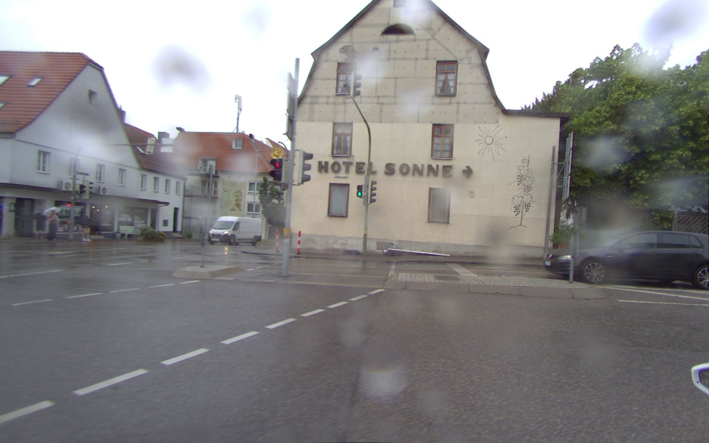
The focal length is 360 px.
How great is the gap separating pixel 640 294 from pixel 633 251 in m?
2.56

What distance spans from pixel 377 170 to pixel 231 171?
3733 cm

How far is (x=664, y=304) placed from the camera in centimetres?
648

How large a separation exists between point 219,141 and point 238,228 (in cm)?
2359

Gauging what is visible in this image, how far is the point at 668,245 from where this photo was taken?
9395mm

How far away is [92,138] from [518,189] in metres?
28.2

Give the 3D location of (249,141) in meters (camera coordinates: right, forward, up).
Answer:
(-14.80, 49.80, 10.89)

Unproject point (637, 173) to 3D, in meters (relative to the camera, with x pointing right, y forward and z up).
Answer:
(12.73, 16.49, 2.22)

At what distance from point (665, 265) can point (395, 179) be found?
11136 mm

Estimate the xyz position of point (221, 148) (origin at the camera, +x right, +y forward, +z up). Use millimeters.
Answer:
(-18762, 50180, 10031)

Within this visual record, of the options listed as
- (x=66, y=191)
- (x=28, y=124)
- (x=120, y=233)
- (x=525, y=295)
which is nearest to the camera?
(x=525, y=295)

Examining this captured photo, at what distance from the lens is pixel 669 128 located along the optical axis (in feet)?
50.7

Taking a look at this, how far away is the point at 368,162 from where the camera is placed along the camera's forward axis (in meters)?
18.2

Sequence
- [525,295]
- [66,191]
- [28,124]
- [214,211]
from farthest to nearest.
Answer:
1. [214,211]
2. [66,191]
3. [28,124]
4. [525,295]

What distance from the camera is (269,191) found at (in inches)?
1872

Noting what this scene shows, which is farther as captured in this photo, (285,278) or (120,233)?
(120,233)

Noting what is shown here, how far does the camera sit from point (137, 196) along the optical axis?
31.2 metres

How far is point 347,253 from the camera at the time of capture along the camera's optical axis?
17.7 metres

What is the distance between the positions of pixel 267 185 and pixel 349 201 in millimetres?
33797

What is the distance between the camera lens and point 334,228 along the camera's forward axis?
18.6 metres

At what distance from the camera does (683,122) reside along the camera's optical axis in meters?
16.3

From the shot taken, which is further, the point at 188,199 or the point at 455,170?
the point at 188,199
